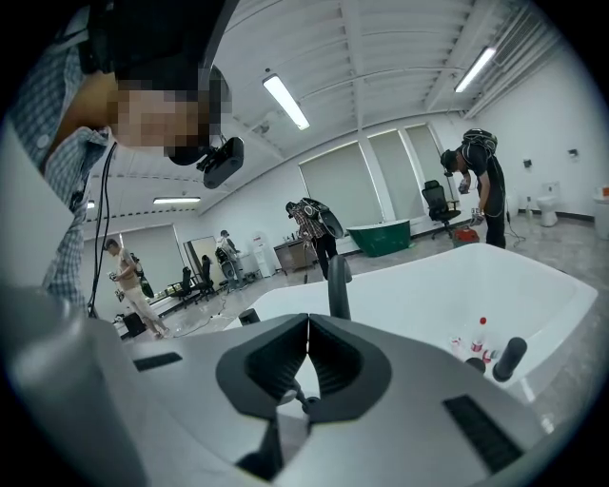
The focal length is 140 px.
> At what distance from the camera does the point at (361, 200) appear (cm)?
327.2 cm
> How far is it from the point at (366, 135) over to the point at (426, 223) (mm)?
2515 mm
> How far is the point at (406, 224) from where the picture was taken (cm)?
241.2 cm
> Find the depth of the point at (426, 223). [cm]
274.9 cm
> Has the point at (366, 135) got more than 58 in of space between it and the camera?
yes
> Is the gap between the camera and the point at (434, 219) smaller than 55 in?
no
